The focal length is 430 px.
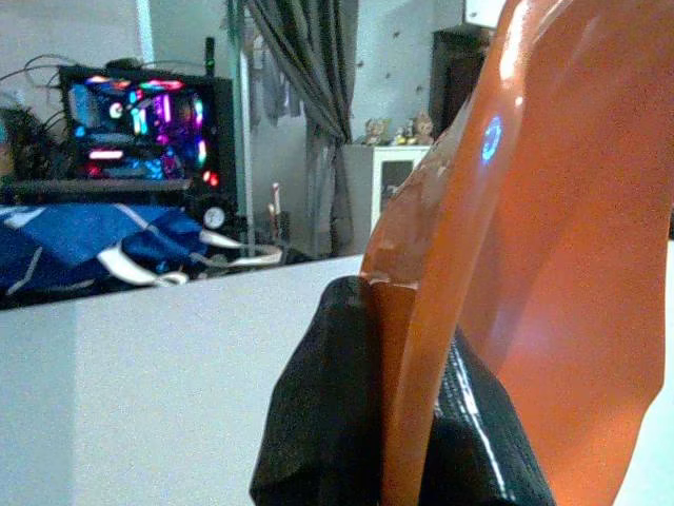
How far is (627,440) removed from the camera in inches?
6.45

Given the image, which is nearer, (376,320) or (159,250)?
(376,320)

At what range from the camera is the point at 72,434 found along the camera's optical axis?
35.6cm

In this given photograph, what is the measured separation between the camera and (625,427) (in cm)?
16.6

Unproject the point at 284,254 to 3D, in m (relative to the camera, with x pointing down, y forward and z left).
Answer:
(0.005, 0.913, 0.120)

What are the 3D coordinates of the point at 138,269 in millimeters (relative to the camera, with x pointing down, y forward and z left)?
(30, 736, 350)

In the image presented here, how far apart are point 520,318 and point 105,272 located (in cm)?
72.3

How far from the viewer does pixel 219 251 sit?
2.912ft

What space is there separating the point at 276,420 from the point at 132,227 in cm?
78.7

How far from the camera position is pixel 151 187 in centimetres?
93.9

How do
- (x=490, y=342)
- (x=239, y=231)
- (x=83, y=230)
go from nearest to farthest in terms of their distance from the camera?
(x=490, y=342) < (x=83, y=230) < (x=239, y=231)

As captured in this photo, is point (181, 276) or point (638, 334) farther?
point (181, 276)

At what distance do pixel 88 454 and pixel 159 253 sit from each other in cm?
50.5

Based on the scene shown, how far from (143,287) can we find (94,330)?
19.5 centimetres

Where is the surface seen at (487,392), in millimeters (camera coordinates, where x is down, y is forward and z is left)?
(21, 63, -22)

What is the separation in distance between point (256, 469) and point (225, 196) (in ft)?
3.266

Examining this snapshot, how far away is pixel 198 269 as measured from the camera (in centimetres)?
81.3

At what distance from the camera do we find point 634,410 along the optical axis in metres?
0.169

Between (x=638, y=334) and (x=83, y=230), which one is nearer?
(x=638, y=334)

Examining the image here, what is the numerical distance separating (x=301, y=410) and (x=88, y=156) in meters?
1.183

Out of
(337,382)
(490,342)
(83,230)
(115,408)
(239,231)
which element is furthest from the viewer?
(239,231)

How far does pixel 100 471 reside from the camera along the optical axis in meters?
0.322

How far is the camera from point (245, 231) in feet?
3.487
